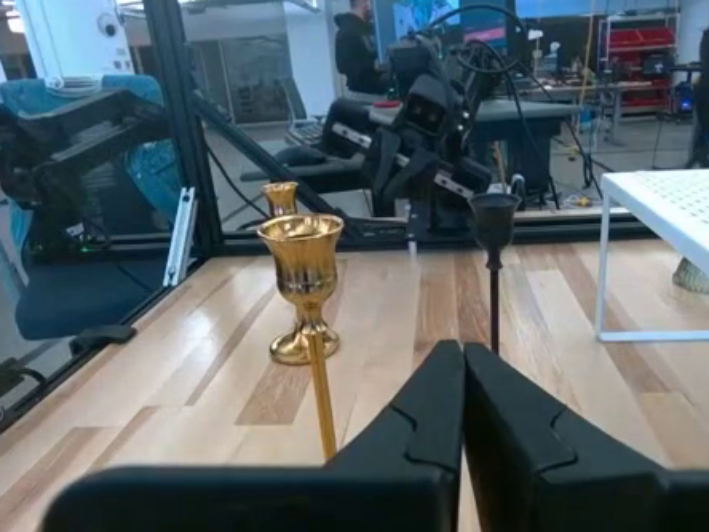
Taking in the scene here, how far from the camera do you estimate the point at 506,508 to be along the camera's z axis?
0.07 m

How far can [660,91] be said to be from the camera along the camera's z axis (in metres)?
4.31

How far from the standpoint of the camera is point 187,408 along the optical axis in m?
0.44

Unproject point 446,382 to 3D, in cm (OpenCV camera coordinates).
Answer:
(1.5, 1.8, 8.1)

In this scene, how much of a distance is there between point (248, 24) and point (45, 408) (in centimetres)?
494.0

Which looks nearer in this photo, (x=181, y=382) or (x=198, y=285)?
(x=181, y=382)

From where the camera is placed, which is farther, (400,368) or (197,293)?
(197,293)

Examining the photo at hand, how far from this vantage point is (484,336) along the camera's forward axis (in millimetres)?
494

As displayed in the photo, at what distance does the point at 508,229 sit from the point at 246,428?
24.6 cm

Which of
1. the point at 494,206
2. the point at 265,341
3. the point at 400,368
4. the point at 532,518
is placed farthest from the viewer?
the point at 265,341

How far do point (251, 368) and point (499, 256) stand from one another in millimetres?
267

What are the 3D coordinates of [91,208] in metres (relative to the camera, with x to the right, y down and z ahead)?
(-0.412, -0.091, 0.875)

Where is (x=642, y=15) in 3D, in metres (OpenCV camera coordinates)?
(2.465, -2.150, 4.201)

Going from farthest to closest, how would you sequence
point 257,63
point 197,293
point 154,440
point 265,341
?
point 257,63 > point 197,293 > point 265,341 > point 154,440

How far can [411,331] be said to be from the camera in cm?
51.8

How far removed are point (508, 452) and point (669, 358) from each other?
438 mm

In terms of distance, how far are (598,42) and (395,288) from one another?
4.73 metres

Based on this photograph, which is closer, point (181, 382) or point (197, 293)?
point (181, 382)

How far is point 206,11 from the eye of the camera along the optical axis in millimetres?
4834

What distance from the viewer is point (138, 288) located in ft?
2.73

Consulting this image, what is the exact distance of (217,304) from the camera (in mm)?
638

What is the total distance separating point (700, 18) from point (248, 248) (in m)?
4.91

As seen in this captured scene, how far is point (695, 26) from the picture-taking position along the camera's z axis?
4076 millimetres
